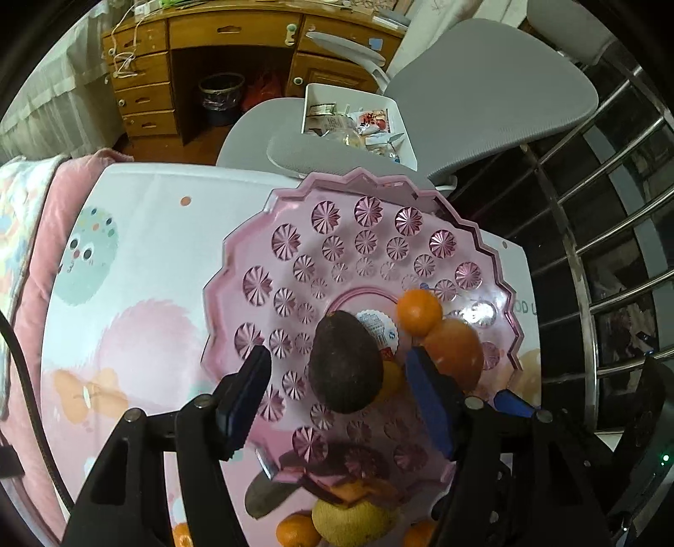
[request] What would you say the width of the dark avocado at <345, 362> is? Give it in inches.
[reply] 2.4 inches
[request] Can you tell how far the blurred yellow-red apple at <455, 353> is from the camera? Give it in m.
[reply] Somewhere near 0.178 metres.
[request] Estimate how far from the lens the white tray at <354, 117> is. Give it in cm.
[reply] Looks like 59.3 centimetres.
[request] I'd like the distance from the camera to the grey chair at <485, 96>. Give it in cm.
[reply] The grey chair at <485, 96> sits about 30.4 centimetres away.
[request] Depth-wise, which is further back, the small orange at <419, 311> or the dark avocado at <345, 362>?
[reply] The small orange is more distant.
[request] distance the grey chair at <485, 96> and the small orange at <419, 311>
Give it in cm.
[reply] It comes to 40.8 centimetres.
